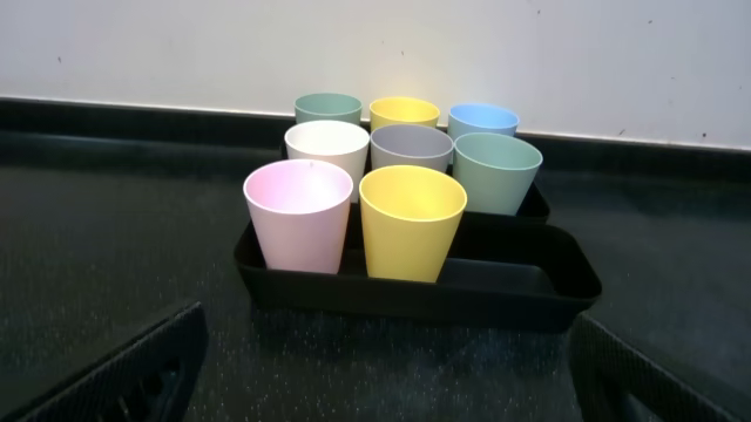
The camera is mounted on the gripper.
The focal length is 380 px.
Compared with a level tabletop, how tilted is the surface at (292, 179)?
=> 74 degrees.
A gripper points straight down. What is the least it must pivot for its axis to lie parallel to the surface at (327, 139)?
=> 47 degrees.
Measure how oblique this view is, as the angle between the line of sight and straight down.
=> 56 degrees.
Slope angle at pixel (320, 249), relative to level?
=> 83 degrees.
